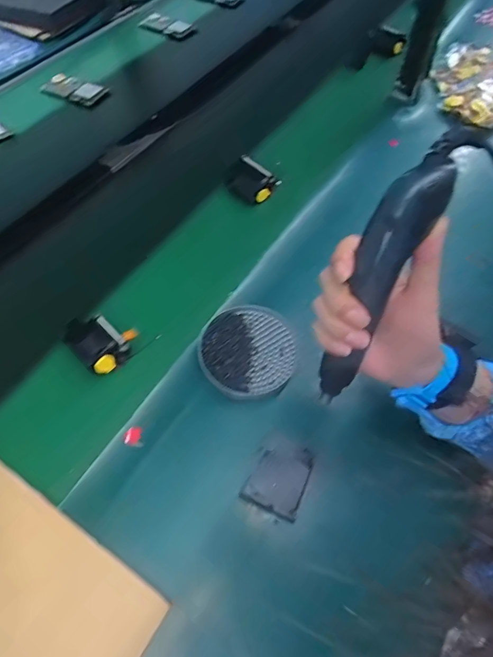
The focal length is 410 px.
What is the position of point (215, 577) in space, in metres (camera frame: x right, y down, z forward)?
(-0.033, 0.264, 0.436)

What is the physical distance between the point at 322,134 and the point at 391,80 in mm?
340

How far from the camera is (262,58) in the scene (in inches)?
44.19

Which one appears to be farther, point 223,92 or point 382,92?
point 223,92

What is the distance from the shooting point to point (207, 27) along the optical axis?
1.197 meters

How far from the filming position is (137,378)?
0.732m

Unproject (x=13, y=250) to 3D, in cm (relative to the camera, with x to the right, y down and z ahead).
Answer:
(-39.1, -13.1, 69.3)

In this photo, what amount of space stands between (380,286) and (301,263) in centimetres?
21.0

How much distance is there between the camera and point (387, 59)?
74.2 centimetres

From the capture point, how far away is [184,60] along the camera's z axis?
4.376 ft

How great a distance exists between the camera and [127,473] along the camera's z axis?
1.427 ft

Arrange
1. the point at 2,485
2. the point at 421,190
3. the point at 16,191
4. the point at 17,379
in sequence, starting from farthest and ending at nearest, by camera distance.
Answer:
the point at 17,379 → the point at 16,191 → the point at 2,485 → the point at 421,190

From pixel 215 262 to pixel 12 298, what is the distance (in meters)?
0.364

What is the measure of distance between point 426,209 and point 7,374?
2.340 feet

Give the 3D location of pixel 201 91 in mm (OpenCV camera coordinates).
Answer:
(-153, -801, 1397)

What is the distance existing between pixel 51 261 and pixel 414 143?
2.202 feet

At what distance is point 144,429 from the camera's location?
44.9 centimetres

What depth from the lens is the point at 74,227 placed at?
680 mm

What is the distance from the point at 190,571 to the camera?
0.429 meters

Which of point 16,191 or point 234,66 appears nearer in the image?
point 16,191

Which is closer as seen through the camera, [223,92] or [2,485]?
[2,485]

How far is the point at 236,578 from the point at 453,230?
1.330 feet

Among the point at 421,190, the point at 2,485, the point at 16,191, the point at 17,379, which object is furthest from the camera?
the point at 17,379
